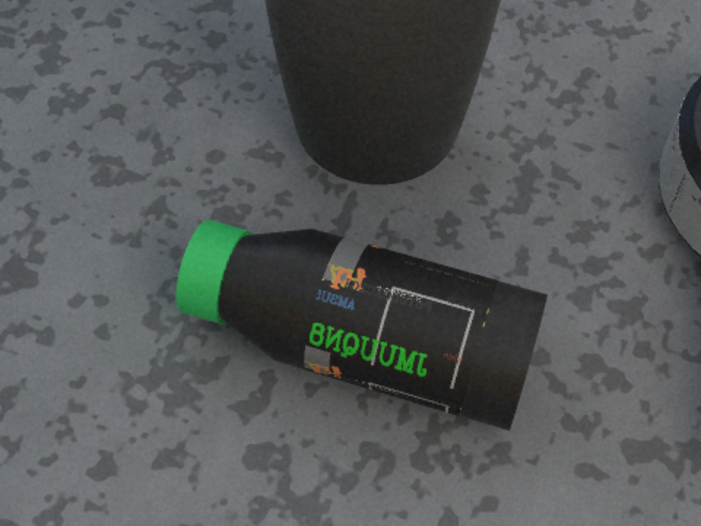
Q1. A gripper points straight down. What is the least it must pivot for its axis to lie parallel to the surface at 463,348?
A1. 59°

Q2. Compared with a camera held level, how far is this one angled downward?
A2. 59°

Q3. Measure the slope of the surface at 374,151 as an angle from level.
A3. 83°

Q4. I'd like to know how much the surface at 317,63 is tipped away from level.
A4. 86°

